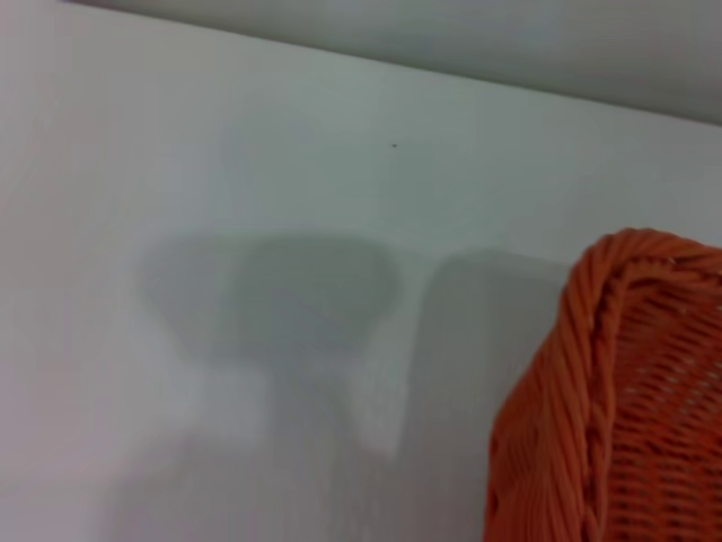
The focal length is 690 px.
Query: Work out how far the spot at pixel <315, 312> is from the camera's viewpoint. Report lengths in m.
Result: The estimated depth of the spot at pixel <315, 312> from the camera is 0.276 meters.
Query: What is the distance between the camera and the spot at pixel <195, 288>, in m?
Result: The scene depth at the spot at pixel <195, 288> is 0.269 meters.
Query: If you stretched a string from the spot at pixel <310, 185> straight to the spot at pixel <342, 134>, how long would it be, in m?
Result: The distance of the spot at pixel <310, 185> from the spot at pixel <342, 134> is about 0.032 meters.
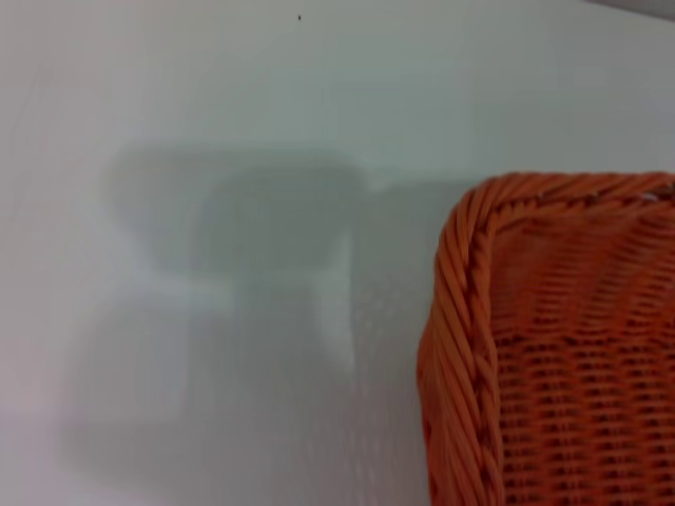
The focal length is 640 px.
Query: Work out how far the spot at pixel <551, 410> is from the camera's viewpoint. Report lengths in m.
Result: The estimated depth of the spot at pixel <551, 410> from the camera is 0.262 meters.
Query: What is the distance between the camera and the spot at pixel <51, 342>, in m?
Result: The scene depth at the spot at pixel <51, 342> is 0.224 meters.
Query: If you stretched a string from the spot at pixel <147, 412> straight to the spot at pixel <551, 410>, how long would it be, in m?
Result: The distance of the spot at pixel <147, 412> from the spot at pixel <551, 410> is about 0.157 meters.
